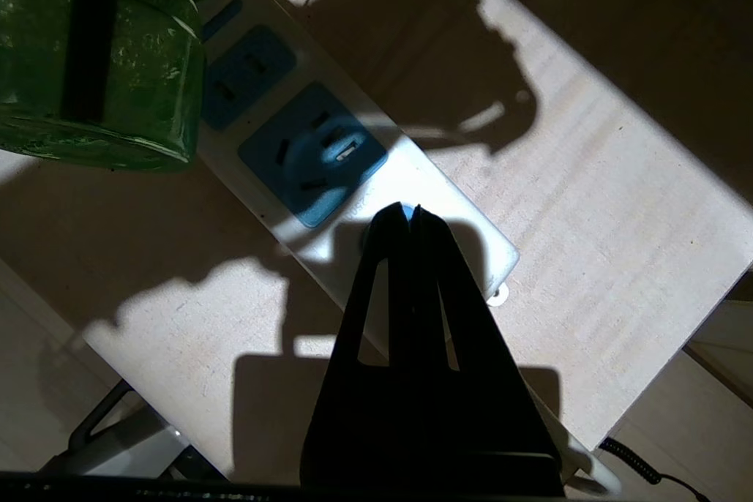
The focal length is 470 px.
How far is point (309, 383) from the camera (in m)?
0.18
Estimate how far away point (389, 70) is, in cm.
19.3
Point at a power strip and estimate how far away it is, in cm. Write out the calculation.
Pixel: (306, 149)
Opposite edges: (269, 230), (387, 116)
Apparent span = √((387 − 269)² + (230 − 116)²) = 164 px
True span ≈ 4.9 cm
Depth = focal length × true span ÷ apparent span = 470 × 4.9 ÷ 164 = 14.0 cm
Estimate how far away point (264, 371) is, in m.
0.18
